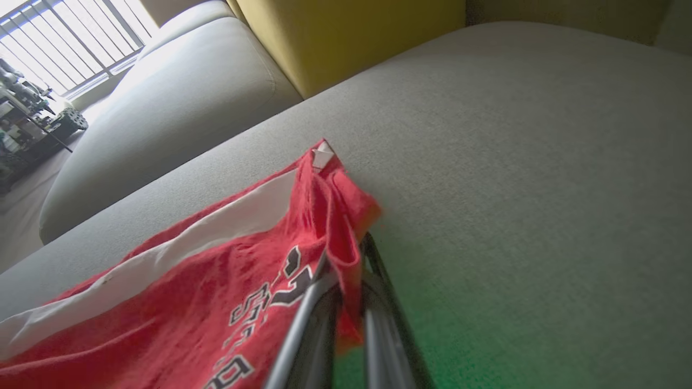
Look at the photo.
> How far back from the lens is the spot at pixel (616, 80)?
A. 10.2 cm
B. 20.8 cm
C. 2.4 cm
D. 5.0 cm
B
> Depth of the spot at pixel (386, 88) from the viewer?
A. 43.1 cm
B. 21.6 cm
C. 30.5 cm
C
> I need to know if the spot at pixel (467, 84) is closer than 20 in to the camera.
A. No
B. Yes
B
